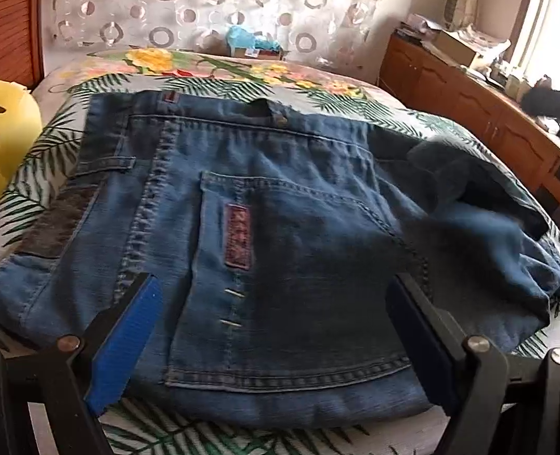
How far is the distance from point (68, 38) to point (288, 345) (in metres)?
2.149

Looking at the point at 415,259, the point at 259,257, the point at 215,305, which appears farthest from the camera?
the point at 415,259

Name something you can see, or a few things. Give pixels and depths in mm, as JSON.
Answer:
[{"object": "bedspread", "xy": [202, 449], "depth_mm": 122}, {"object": "jeans", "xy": [259, 241], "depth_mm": 201}, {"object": "wooden cabinet", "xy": [478, 112], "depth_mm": 1327}]

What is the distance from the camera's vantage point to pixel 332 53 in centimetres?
188.6

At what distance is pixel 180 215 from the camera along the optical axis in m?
0.194

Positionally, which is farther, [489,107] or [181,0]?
[181,0]

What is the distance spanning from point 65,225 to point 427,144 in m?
0.337

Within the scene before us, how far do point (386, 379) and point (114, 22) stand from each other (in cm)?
208.4

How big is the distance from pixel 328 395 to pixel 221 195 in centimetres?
14.4

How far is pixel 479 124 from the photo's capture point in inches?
52.47

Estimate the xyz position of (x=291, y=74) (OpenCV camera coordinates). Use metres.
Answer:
(0.053, -0.635, 1.235)

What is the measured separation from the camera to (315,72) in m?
1.333

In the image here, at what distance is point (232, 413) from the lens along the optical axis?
0.131 metres

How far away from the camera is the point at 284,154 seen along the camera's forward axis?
26.1cm

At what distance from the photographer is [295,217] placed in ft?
0.710

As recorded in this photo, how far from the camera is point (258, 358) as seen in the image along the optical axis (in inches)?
5.82

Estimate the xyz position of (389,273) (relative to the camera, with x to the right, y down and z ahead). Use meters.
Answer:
(0.072, 0.031, 0.203)

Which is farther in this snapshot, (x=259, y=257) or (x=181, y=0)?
(x=181, y=0)
